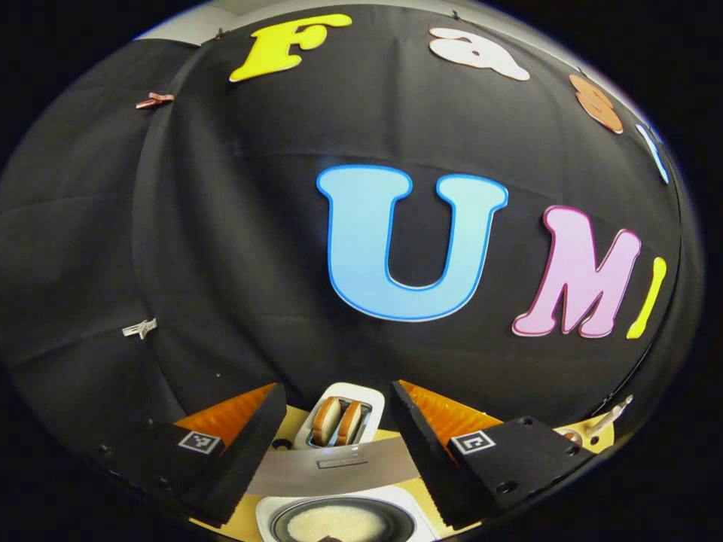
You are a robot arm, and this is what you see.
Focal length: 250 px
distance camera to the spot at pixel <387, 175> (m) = 0.39
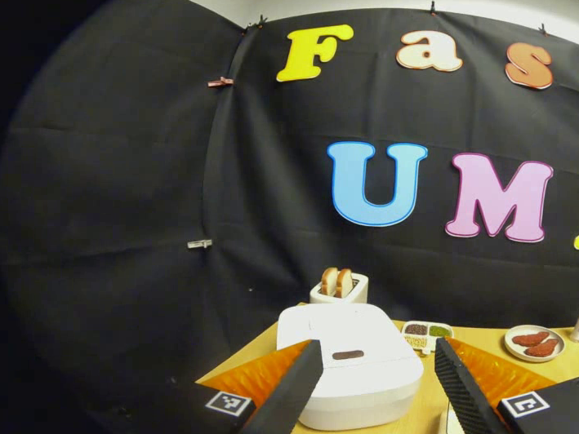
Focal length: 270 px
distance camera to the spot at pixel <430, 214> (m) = 0.73
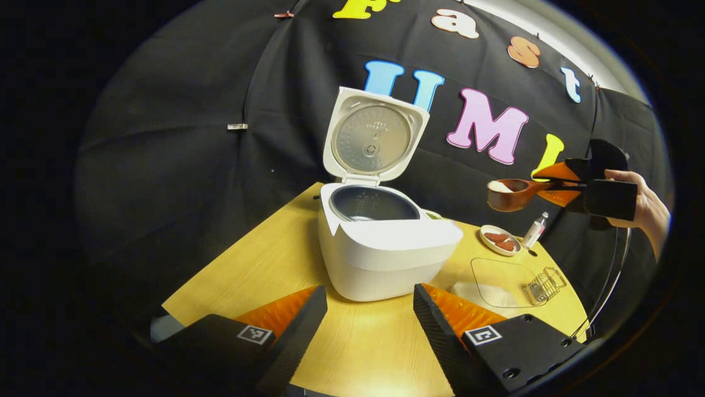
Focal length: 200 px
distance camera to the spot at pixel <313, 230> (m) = 0.55
